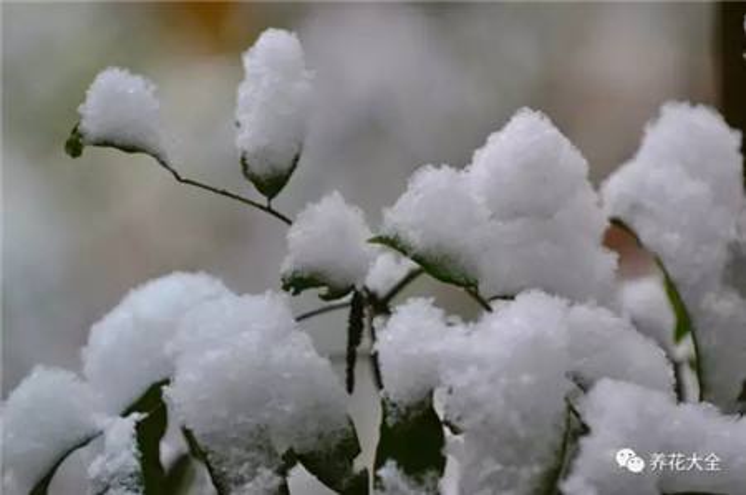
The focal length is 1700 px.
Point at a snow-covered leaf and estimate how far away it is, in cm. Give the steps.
Location: (411, 439)
Endpoints: (385, 399), (426, 479)
Span in the image = √((426 - 385)² + (479 - 399)²) = 90 px
True span ≈ 2.0 cm
Distance from the camera = focal length × true span / span in the image = 1700 × 2.0 / 90 = 37.8 cm
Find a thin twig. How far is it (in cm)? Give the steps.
Location: (224, 192)
Endpoints: (155, 158), (292, 221)
Span in the image = √((292 - 155)² + (221 - 158)²) = 151 px
True span ≈ 3.7 cm
Distance from the camera = focal length × true span / span in the image = 1700 × 3.7 / 151 = 41.7 cm
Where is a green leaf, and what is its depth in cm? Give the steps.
Location: (675, 307)
Endpoints: (620, 219), (705, 394)
Span in the image = √((705 - 620)² + (394 - 219)²) = 195 px
True span ≈ 5.5 cm
Distance from the camera = focal length × true span / span in the image = 1700 × 5.5 / 195 = 47.9 cm
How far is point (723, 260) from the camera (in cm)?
42.6
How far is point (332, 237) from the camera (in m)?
0.41
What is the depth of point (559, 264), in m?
0.41
